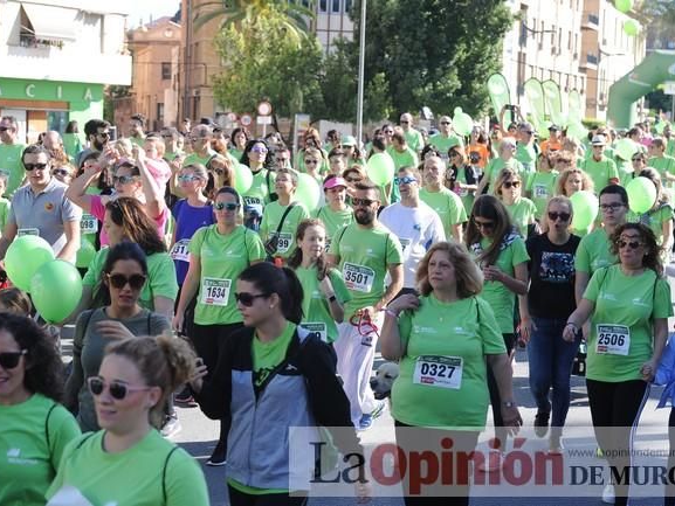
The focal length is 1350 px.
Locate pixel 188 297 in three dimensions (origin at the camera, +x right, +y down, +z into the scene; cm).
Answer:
(-101, 30, 921)

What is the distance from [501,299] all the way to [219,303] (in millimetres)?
1854

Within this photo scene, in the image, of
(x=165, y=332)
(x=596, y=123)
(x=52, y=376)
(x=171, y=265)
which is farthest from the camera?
(x=596, y=123)

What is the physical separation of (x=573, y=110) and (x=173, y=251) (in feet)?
79.0

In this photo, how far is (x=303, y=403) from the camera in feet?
17.2

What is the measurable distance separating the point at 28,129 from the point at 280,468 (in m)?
37.6

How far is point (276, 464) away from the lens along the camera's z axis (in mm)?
5178

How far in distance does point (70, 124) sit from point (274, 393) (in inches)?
564

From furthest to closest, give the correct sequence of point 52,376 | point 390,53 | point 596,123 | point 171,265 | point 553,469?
point 596,123 > point 390,53 > point 553,469 > point 171,265 > point 52,376

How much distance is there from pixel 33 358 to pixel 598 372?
12.3 ft

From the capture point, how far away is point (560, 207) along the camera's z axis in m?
8.51

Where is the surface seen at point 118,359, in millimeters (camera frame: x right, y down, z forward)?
(-644, 313, 3975)

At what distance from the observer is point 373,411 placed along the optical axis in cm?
969

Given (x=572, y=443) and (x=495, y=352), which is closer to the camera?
(x=495, y=352)

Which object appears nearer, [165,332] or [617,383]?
[165,332]

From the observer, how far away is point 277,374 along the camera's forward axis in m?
5.20

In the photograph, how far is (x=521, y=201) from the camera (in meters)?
11.2

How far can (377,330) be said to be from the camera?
9232 mm

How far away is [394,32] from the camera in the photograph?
153ft

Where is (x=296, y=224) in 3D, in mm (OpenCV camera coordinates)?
(-325, -223, 10715)

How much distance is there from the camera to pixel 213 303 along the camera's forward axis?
8938 mm

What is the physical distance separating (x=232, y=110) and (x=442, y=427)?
148 ft

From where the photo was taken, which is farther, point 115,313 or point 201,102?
point 201,102
